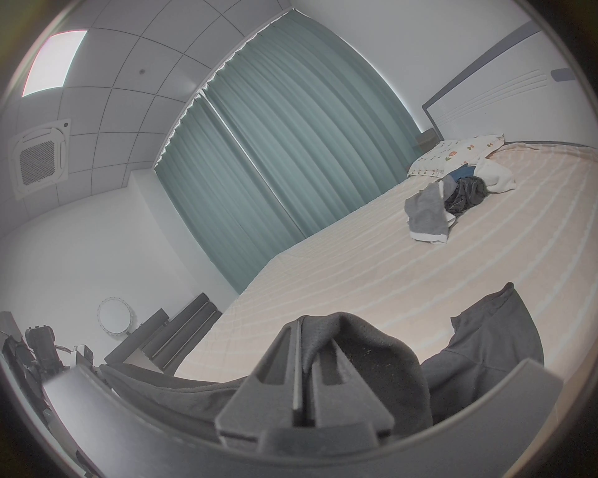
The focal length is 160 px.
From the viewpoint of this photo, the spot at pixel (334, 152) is 151 cm away.
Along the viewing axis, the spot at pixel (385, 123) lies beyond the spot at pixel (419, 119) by 21 cm.
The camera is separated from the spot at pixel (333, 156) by 153 cm.
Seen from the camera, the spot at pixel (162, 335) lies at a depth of 142 cm.
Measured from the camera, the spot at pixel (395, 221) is 67 cm away.
